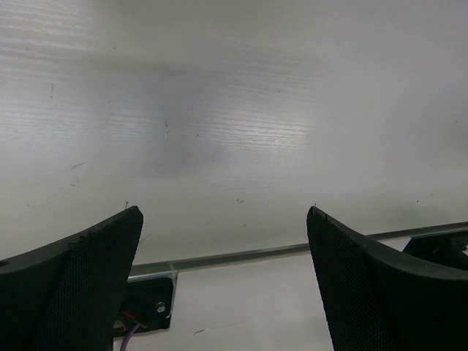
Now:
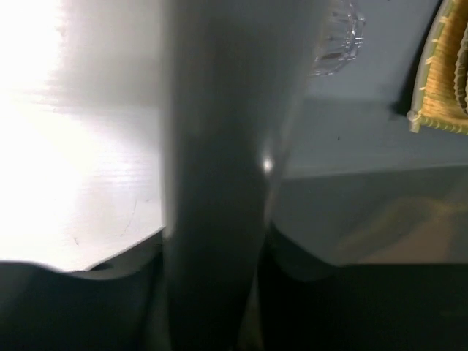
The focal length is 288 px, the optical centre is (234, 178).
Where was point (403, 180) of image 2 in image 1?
out of view
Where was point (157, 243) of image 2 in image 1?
on the gripper
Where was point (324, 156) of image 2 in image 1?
out of view
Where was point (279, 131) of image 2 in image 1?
out of view
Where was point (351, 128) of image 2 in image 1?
out of view
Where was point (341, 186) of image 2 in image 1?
out of view
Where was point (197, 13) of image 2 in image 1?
out of view
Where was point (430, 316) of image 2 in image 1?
on the gripper
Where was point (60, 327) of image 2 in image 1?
on the gripper
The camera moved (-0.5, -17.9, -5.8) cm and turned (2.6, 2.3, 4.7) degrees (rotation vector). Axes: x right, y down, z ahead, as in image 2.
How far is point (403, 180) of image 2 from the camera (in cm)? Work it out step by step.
Match in image 1: out of view, so can't triangulate
Estimated depth ≈ 33.0 cm
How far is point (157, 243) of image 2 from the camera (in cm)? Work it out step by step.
Match in image 1: it moves with the camera, so can't triangulate
Estimated depth ≈ 9.4 cm
